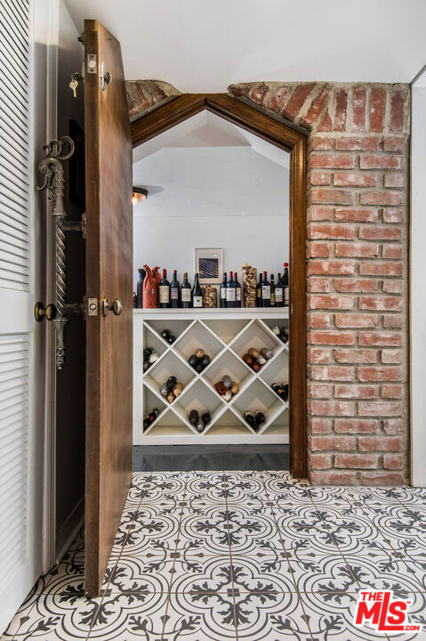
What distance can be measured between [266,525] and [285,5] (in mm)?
1936

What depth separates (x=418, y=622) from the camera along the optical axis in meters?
1.01

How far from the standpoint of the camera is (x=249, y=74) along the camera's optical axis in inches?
68.8

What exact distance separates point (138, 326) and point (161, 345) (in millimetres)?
333

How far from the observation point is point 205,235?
10.7 feet

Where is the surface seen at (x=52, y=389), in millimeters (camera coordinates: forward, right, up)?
(1246, -528, -226)

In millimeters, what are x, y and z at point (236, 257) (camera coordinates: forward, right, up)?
(3238, 197, 535)

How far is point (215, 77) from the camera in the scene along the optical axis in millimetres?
1757

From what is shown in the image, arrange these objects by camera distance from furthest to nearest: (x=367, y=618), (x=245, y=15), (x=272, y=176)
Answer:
(x=272, y=176) → (x=245, y=15) → (x=367, y=618)

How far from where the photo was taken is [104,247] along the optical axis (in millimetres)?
1165

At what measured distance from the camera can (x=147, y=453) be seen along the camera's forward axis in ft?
8.23

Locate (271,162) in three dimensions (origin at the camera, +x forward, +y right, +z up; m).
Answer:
(2.36, 0.37, 0.98)

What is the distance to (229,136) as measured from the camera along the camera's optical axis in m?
2.12

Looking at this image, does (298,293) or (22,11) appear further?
(298,293)

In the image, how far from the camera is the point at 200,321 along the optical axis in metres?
2.88

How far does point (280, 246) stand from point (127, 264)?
1.86 metres

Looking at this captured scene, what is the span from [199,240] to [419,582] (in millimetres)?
2675

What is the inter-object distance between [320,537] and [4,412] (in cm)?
117

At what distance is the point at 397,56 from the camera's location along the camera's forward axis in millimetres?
1617

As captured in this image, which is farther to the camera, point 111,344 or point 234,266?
point 234,266

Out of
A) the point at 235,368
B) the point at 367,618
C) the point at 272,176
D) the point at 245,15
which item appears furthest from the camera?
the point at 235,368

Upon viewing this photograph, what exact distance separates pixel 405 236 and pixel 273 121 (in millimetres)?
863
